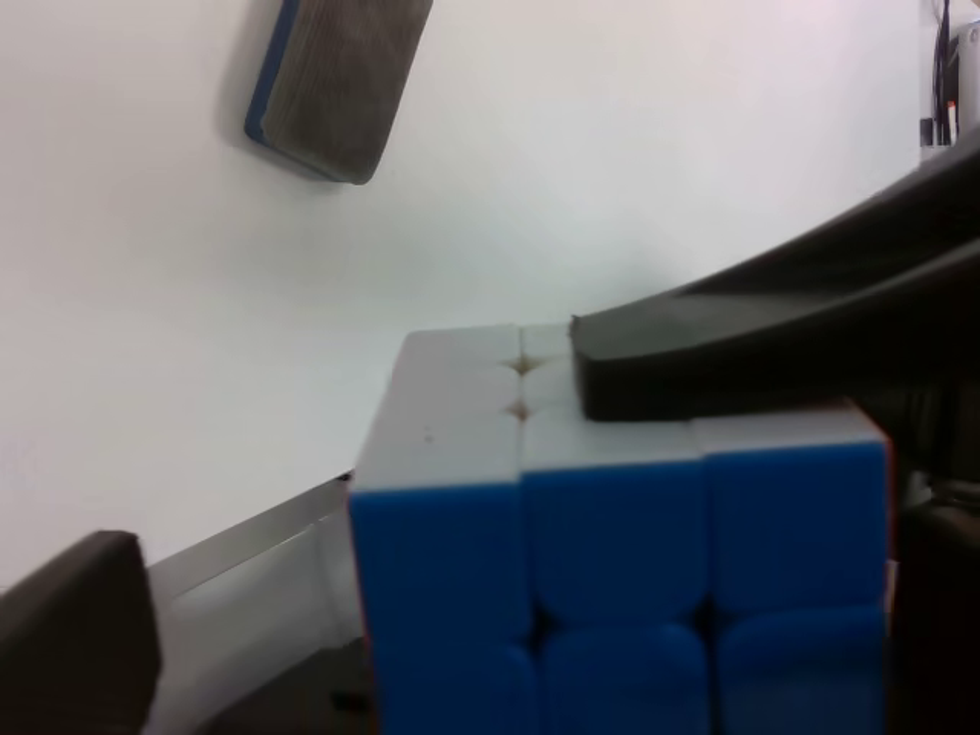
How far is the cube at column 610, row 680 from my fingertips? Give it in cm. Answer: 1.7 centimetres
